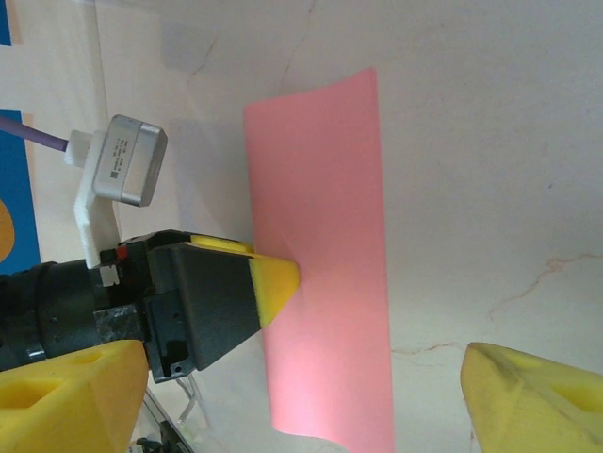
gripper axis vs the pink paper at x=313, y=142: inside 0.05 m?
Yes
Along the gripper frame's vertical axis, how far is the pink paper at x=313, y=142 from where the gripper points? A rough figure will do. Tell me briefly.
You'd move 0.02 m up.
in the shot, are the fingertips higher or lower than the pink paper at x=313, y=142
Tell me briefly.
In the shot, the fingertips appear lower than the pink paper at x=313, y=142.
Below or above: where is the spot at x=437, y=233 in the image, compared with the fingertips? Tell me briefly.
In the image, the spot at x=437, y=233 is above the fingertips.
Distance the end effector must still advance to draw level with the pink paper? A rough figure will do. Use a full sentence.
Along the tool axis, the pink paper sits beyond the tool tip by 0.13 m.
